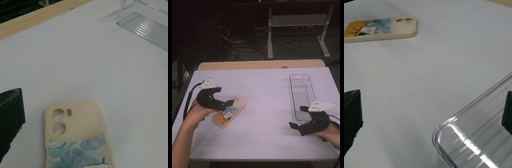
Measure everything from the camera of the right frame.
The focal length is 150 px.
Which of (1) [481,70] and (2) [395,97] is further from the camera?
(1) [481,70]

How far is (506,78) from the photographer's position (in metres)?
0.226

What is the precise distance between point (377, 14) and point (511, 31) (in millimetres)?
325

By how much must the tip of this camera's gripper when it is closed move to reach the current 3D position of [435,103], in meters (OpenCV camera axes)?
(0.009, 0.020, 0.095)

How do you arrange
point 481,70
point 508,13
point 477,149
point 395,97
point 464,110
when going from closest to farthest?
point 477,149, point 464,110, point 395,97, point 481,70, point 508,13

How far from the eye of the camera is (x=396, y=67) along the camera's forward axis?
25.9 centimetres

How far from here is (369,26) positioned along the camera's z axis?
339mm

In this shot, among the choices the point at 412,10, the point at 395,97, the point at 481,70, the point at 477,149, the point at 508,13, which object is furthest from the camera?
the point at 412,10

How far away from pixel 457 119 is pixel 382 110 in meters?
0.099

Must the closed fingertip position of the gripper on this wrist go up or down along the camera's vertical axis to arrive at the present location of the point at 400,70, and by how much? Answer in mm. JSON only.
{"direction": "up", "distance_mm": 28}

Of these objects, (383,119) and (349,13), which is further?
(349,13)

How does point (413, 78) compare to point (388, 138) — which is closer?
point (388, 138)

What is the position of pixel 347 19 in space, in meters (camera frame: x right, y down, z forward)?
(-0.219, -0.175, 0.398)

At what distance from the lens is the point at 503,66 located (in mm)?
244

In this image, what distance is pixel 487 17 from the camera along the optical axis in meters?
0.349

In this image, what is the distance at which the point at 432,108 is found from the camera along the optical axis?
20.3cm

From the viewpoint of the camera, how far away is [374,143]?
176mm

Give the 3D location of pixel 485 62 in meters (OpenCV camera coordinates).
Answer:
(0.093, -0.036, 0.254)

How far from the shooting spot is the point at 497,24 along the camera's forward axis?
0.325 meters

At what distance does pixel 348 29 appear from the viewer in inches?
13.38

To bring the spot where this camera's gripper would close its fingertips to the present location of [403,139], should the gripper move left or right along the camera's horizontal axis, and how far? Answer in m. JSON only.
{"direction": "left", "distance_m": 0.029}

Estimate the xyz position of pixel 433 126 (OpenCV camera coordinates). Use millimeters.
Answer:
(6, 52, 186)

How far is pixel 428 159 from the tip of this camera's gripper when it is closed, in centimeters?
8.8

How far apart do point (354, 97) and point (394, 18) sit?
0.335 meters

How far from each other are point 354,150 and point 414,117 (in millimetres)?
81

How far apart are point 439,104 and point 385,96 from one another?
0.079 m

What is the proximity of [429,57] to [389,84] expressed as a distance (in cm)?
8.8
